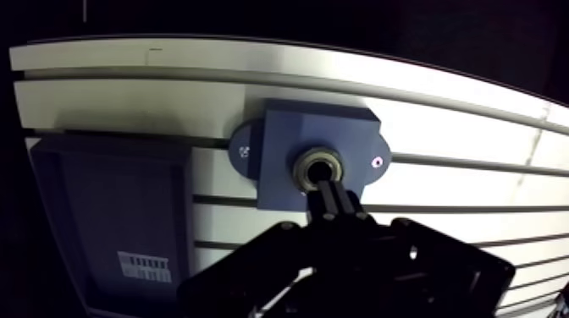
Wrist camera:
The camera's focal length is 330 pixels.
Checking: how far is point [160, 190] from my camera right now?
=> Depth: 240 mm.
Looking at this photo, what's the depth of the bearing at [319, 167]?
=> Its depth is about 207 mm.
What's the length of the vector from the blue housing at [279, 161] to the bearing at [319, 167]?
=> That's roughly 26 mm.
